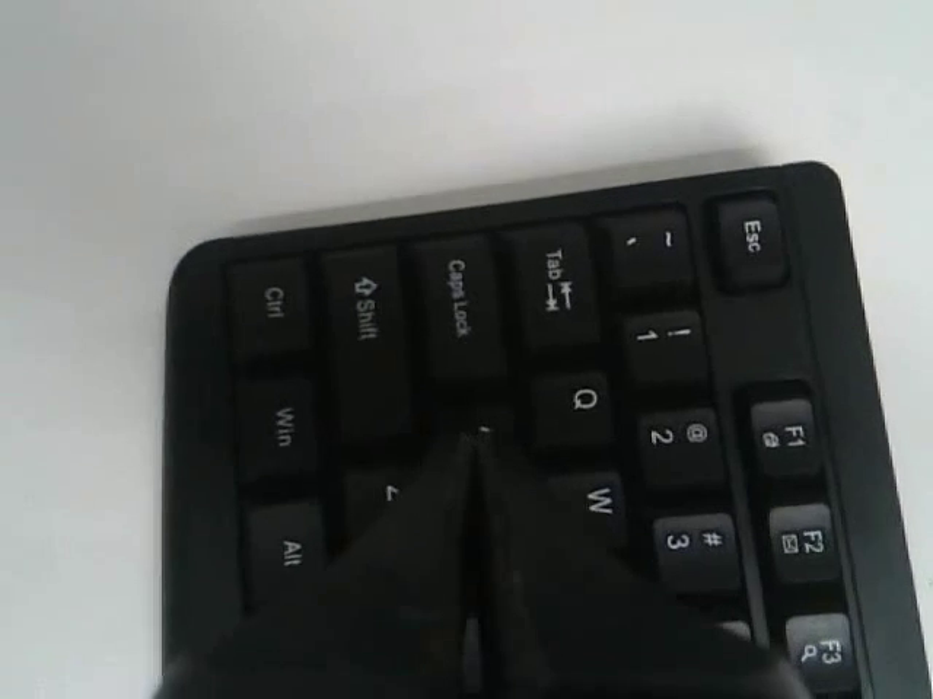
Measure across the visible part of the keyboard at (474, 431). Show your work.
Actual span ≈ 13.9 cm
Edges: (165, 431), (884, 431)
Span in pixels = 884 − 165 = 719 px
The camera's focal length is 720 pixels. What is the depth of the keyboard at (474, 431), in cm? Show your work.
Depth = focal length × actual span ÷ span in pixels = 720 × 13.9 ÷ 719 = 13.9 cm
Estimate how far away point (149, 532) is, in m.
0.156
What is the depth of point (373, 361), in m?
0.141
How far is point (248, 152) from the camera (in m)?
0.166
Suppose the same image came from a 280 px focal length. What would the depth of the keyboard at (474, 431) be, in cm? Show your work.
Depth = focal length × actual span ÷ span in pixels = 280 × 13.9 ÷ 719 = 5.4 cm
